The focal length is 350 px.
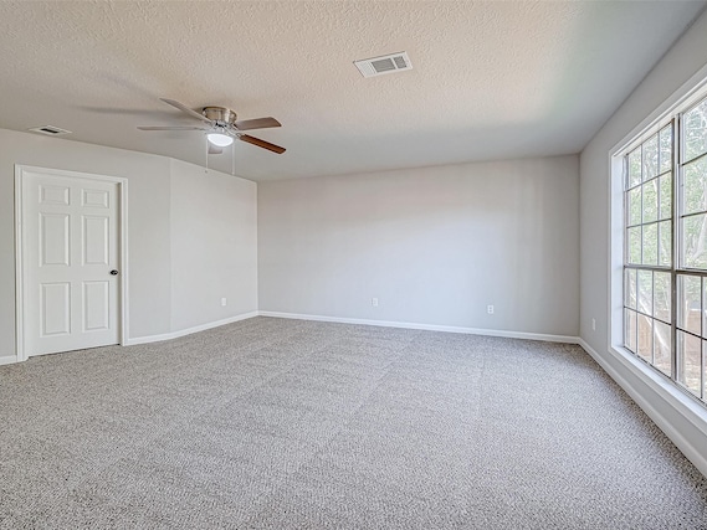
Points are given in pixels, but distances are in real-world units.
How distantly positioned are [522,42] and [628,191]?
196 cm

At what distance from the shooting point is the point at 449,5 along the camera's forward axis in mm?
1753

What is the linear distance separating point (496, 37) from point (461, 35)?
211mm

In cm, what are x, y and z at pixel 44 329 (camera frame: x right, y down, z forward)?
(-354, 74, 409)

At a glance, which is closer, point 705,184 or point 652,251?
point 705,184

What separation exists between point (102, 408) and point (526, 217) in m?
4.99

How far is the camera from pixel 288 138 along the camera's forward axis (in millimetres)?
3849

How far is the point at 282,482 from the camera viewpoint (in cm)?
182

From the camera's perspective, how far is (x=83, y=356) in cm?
403

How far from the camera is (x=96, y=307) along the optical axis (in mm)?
4388

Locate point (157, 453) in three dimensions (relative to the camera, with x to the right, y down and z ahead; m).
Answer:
(-1.17, 1.13, 2.10)

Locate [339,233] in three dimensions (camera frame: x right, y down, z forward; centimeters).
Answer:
(-22, -52, 578)

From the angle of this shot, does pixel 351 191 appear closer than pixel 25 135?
No

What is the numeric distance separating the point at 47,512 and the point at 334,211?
476 cm

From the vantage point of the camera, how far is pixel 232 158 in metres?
4.75

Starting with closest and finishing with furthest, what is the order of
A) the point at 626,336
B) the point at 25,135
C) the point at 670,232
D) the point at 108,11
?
the point at 108,11 < the point at 670,232 < the point at 626,336 < the point at 25,135

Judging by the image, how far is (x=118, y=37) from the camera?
6.85ft

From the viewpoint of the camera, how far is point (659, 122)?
2372 millimetres

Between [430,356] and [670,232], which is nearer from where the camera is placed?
[670,232]

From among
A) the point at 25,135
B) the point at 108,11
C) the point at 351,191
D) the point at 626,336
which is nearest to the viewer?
the point at 108,11

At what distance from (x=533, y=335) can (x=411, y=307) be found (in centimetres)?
173

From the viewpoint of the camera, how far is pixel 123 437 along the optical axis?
2.29 m

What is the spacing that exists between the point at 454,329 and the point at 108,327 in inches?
182
